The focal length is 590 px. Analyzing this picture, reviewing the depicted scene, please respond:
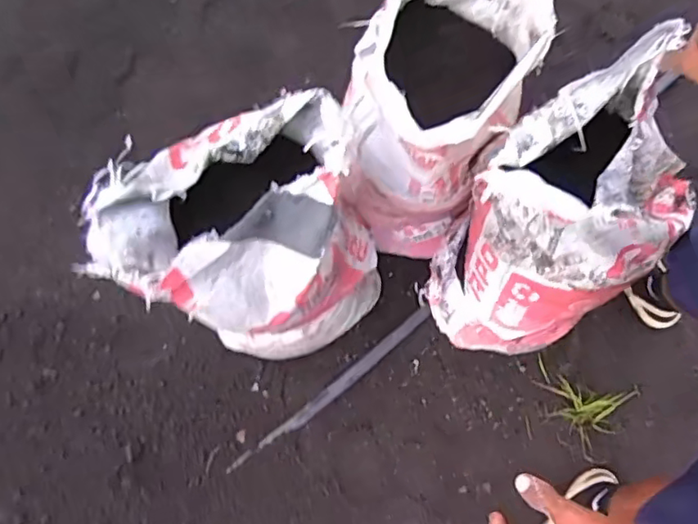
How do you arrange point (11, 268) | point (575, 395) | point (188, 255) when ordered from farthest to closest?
point (11, 268), point (575, 395), point (188, 255)

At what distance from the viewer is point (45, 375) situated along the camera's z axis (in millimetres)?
1398

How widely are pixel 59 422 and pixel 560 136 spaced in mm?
1202

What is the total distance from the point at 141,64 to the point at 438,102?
1.01 meters

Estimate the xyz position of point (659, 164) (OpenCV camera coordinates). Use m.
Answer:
(0.428, -0.131, 0.777)

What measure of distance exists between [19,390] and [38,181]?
52.6cm

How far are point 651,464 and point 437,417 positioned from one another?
470 mm

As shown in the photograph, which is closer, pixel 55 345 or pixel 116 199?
pixel 116 199

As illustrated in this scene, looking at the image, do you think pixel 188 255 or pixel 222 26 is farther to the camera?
pixel 222 26

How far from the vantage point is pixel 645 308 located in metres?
1.21

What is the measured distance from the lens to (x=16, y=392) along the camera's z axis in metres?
1.38

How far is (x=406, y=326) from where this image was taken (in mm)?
1333

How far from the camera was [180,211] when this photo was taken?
86.2cm

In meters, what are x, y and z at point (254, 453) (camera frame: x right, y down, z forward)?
(-0.199, 0.423, 1.278)

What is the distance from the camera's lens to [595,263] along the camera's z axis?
808mm

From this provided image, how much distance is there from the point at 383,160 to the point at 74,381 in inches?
35.91

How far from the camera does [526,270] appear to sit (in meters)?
0.89

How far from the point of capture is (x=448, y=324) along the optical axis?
1102mm

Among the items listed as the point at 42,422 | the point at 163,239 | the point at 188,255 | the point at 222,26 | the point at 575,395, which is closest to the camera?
the point at 188,255

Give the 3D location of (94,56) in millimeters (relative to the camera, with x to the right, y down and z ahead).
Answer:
(-663, -534, 1682)

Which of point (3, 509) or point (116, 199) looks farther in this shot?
point (3, 509)

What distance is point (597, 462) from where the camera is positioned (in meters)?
1.18

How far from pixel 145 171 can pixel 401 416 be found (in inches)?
29.48
